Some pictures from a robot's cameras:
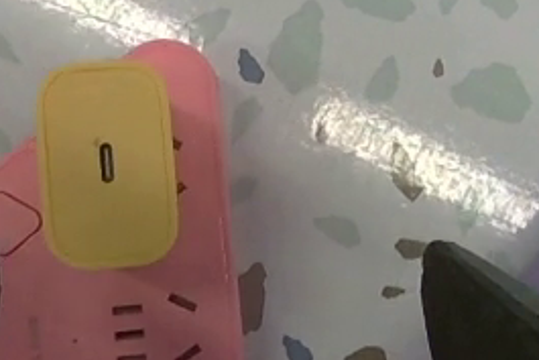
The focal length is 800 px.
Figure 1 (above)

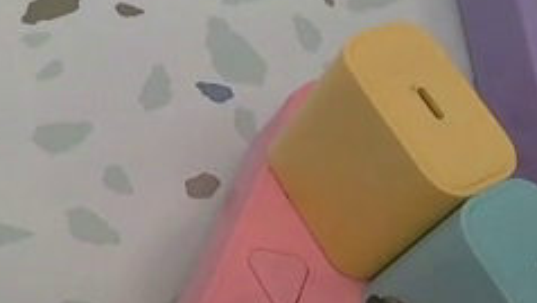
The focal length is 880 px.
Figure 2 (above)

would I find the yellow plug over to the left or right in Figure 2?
right

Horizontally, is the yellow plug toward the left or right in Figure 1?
left

